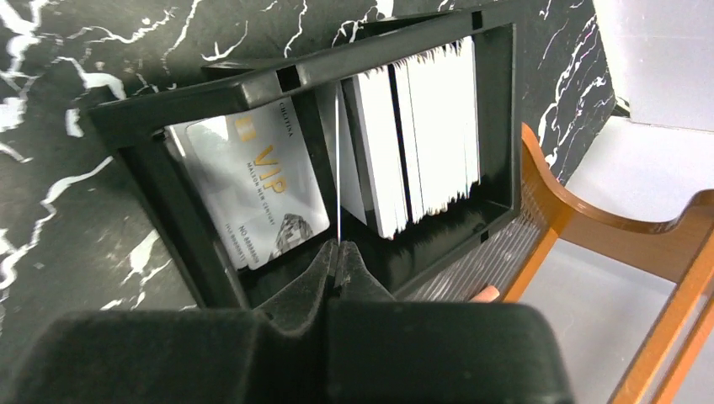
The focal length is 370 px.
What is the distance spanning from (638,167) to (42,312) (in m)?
0.550

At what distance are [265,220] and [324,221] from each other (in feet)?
0.126

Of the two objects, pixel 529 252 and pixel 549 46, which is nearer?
pixel 549 46

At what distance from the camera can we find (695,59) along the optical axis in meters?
0.352

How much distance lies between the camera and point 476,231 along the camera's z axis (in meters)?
0.205

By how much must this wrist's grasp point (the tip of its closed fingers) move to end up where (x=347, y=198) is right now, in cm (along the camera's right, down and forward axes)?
(0.2, -2.2, 6.0)

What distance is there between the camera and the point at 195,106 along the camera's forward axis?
0.107 m

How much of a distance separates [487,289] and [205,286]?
0.276 metres

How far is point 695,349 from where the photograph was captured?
276 millimetres

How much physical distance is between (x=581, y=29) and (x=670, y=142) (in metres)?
0.203

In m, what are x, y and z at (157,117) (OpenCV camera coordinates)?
(-0.064, -0.028, 0.115)

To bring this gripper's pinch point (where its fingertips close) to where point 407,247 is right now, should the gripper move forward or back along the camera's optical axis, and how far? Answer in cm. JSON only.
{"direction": "forward", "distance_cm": 4.9}

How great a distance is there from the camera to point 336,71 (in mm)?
115

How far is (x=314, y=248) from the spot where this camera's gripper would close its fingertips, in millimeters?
74

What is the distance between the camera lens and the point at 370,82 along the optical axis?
153 millimetres

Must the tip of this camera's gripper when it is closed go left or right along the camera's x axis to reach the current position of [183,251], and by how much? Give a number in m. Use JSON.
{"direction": "left", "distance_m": 0.061}

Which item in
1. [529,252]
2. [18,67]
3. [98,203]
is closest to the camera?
[18,67]

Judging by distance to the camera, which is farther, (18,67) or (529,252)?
(529,252)

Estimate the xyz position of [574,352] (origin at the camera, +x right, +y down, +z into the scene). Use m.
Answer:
(0.220, 0.148, 0.366)

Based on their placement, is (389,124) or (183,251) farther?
(389,124)

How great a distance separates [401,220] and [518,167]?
0.077 metres

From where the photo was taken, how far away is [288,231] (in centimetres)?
21.3

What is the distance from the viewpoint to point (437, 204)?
20.7 centimetres

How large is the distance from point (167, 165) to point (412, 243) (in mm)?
126

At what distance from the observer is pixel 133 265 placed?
0.177 metres

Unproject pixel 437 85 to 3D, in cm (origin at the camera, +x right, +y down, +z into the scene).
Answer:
(3.8, -5.8, 17.6)

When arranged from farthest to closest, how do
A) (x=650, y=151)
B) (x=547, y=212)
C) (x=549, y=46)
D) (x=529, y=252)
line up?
(x=650, y=151) > (x=529, y=252) > (x=547, y=212) > (x=549, y=46)
